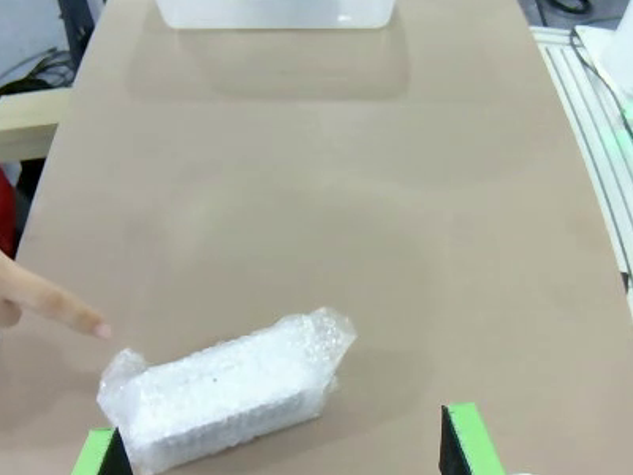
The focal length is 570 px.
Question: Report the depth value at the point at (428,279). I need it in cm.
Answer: 51.4 centimetres

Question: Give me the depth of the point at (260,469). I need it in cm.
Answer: 41.7 centimetres

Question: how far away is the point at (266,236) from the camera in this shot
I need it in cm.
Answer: 53.5 centimetres

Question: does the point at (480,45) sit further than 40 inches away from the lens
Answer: no

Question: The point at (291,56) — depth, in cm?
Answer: 68.0 centimetres

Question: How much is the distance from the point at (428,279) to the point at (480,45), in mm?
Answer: 364 millimetres

